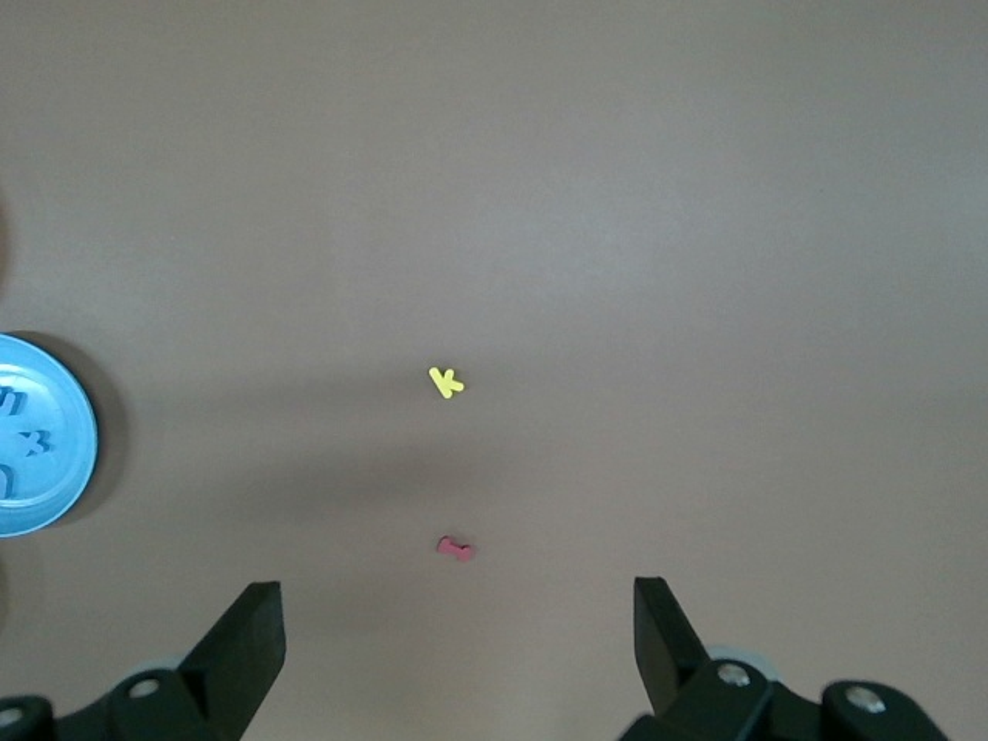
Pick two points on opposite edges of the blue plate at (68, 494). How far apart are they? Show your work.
True size: about 16.6 cm
Edges: (49, 354), (49, 525)
Size in the image = 525 - 354 = 171 px
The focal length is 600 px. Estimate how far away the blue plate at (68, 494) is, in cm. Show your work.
Depth = focal length * true size / size in the image = 600 * 16.6 / 171 = 58.2 cm
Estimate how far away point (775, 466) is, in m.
0.60
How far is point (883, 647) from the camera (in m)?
0.63
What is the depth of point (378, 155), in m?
0.56
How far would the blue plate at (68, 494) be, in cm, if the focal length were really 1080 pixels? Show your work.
Depth = focal length * true size / size in the image = 1080 * 16.6 / 171 = 104.8 cm
